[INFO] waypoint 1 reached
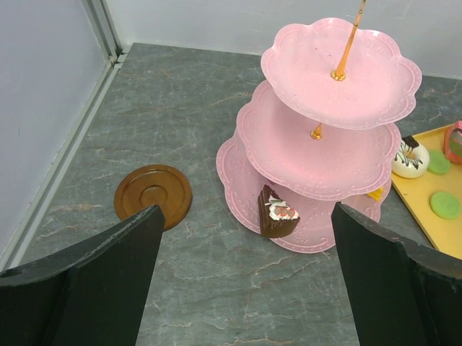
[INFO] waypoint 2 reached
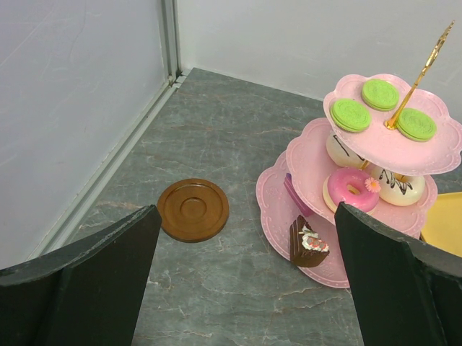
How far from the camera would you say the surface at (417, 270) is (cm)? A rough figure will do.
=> 8
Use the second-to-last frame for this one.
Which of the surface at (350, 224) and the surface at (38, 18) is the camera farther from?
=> surface at (38, 18)
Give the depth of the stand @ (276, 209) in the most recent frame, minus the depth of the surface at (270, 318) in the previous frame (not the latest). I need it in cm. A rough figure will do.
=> 12
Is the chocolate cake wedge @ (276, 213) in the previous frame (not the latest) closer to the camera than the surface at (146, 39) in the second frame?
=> Yes
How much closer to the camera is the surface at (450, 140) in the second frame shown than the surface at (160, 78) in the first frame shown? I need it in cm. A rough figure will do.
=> 28
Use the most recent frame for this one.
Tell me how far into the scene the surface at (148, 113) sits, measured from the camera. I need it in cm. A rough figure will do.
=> 67
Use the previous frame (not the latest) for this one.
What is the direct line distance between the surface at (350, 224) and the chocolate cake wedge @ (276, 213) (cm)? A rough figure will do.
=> 28
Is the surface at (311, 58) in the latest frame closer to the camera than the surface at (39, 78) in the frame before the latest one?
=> No
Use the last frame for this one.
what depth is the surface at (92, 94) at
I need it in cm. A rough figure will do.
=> 51
